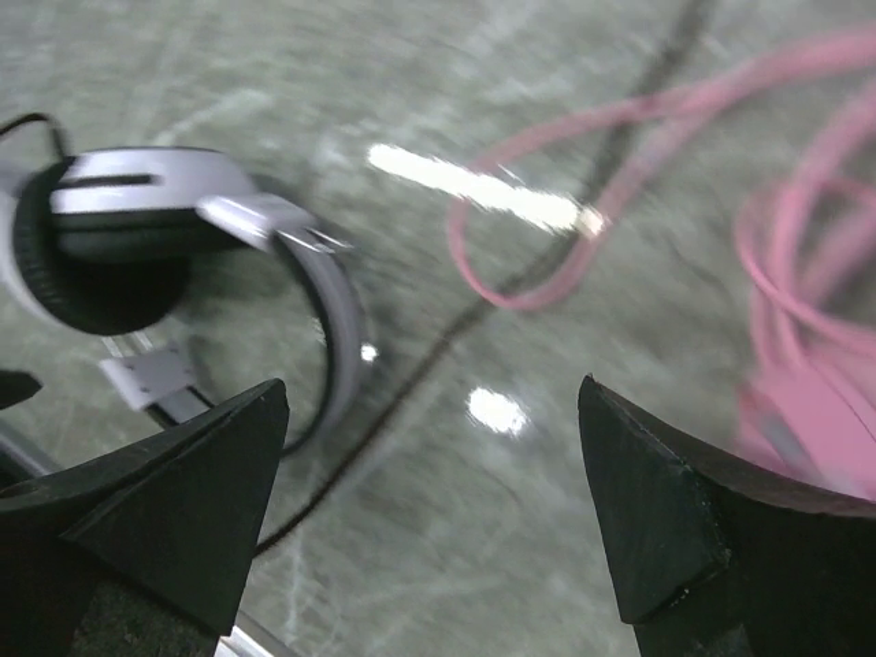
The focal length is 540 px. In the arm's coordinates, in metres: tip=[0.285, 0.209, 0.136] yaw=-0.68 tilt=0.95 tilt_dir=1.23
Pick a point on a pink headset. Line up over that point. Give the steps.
Pink headset: at (808, 403)
Where the gripper would land: (546, 363)
Error right in the picture ≈ 0.097 m
Error up in the picture ≈ -0.004 m
Picture right, in the arm's axes = (cos(yaw), sin(yaw)) = (cos(-0.68), sin(-0.68)) = (0.778, -0.629)
Picture up, in the arm's axes = (-sin(yaw), cos(yaw)) = (0.629, 0.778)
Move = error right × picture right + error up × picture up = 0.097 × (0.778, -0.629) + (-0.004) × (0.629, 0.778) = (0.073, -0.064) m
Target = tip + move = (0.285, 0.209) + (0.073, -0.064) = (0.358, 0.145) m
Distance to move = √(0.073² + (-0.064)²) = 0.097 m
Lined up before moving (within 0.02 m)? 0.097 ≥ 0.02, so no
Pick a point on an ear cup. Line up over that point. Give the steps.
Ear cup: at (101, 300)
Where the gripper would land: (546, 363)
Error right in the picture ≈ -0.226 m
Error up in the picture ≈ 0.032 m
Picture right, in the arm's axes = (cos(yaw), sin(yaw)) = (cos(-0.68), sin(-0.68)) = (0.778, -0.629)
Picture up, in the arm's axes = (-sin(yaw), cos(yaw)) = (0.629, 0.778)
Move = error right × picture right + error up × picture up = -0.226 × (0.778, -0.629) + 0.032 × (0.629, 0.778) = (-0.156, 0.167) m
Target = tip + move = (0.285, 0.209) + (-0.156, 0.167) = (0.129, 0.376) m
Distance to move = √((-0.156)² + 0.167²) = 0.229 m
Lined up before moving (within 0.02 m)? 0.229 ≥ 0.02, so no
